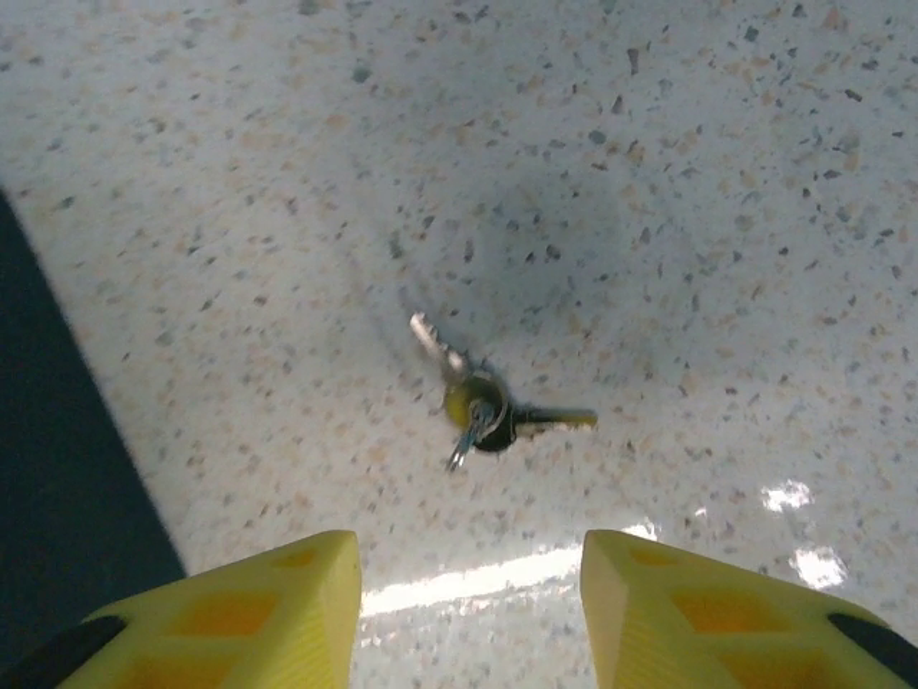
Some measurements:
How far must the arm move sideways so the gripper is aligned with the key at pixel (481, 409) (m)?
Right: 0.003 metres.
What distance along the pointing axis separates the jaws from the dark strip at pixel (58, 475)?
Options: 0.025 metres | 0.013 metres | 0.049 metres
0.049 metres
How much approach distance remains between the fingertips and the key at pixel (481, 409)?
Options: 0.082 metres | 0.039 metres
0.039 metres
Quick one: lateral offset from the jaws to the dark strip at pixel (58, 475)?
Options: right: 0.109 metres | left: 0.109 metres
left: 0.109 metres
